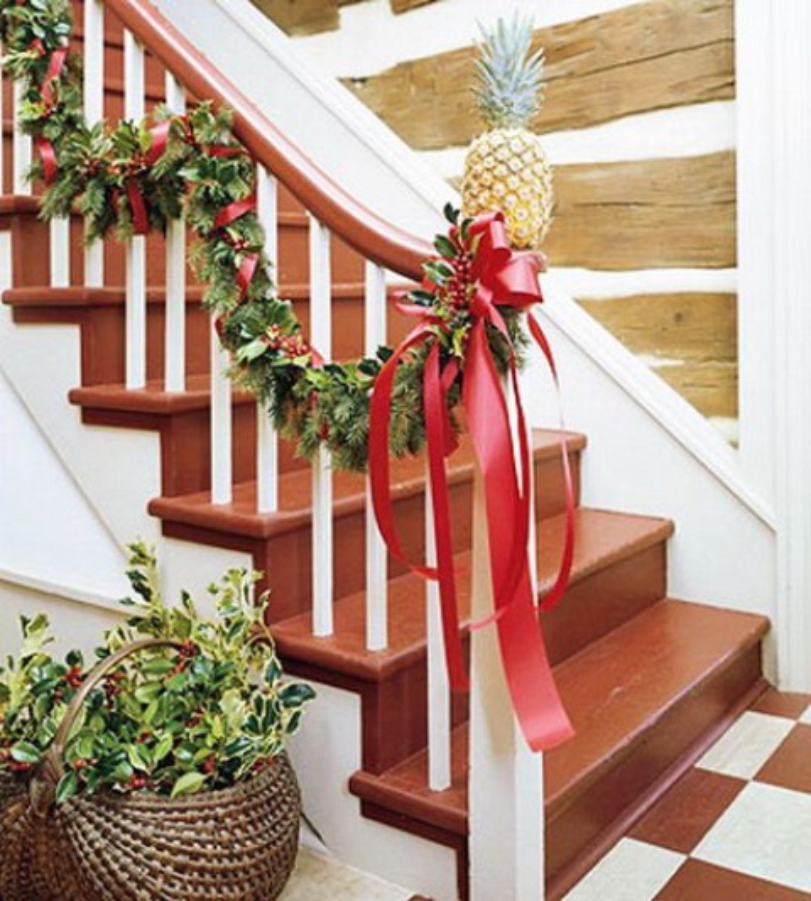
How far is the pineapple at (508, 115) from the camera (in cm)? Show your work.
Edges: (515, 14), (515, 248)
Physical size ≈ 32.3 cm
Size in the image = 248 − 14 = 234 px
Focal length ≈ 1110 px
Distance from the camera = focal length × physical size ÷ size in the image = 1110 × 32.3 ÷ 234 = 153.2 cm
